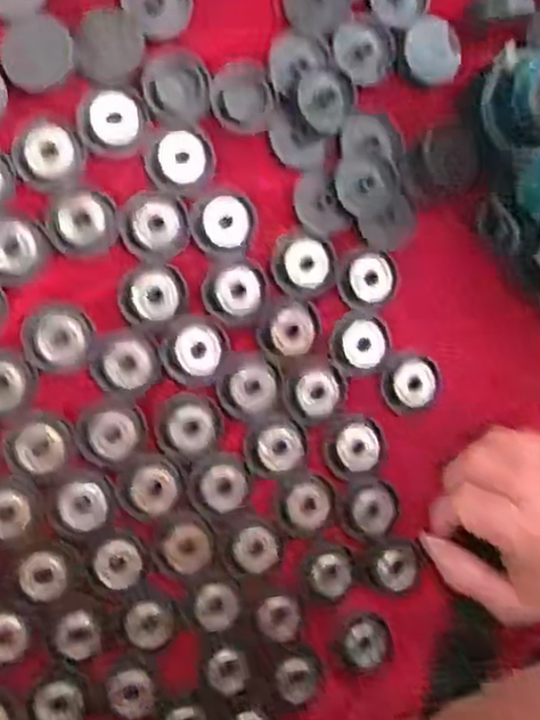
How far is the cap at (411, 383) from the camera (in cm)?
43.4
